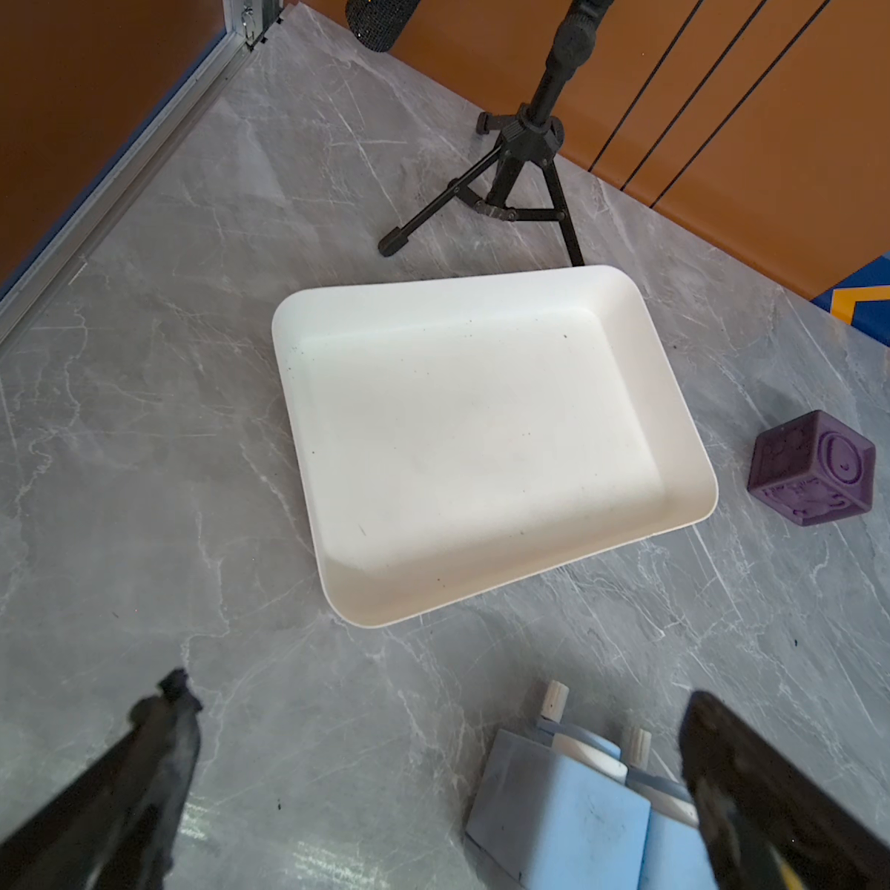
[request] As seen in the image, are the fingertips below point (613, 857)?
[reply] No.
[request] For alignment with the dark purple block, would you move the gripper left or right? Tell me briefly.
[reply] right
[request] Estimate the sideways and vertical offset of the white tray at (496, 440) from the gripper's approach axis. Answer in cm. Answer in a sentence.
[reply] Move the gripper 3.5cm right and 7.1cm down.
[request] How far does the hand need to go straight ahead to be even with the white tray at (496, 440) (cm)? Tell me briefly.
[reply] Roughly 25.0cm ahead of the tips.
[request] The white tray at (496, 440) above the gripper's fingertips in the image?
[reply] Yes.
